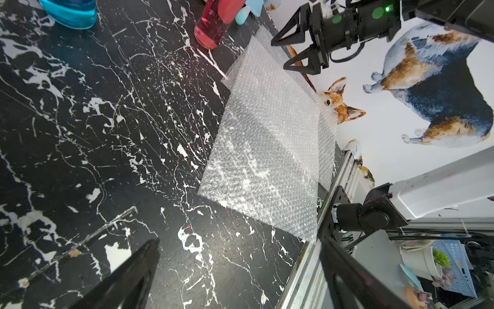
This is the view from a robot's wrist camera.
Laterally, the bubble wrap sheet seen at <261, 176> lies away from the gripper tips by 4.1 cm to the right.
The red-pink bottle seen at <220, 12> lies roughly 34.2 cm from the fingertips.
The approach-axis offset between the TCP and the bubble wrap sheet seen at <261, 176> is 22.9 cm.
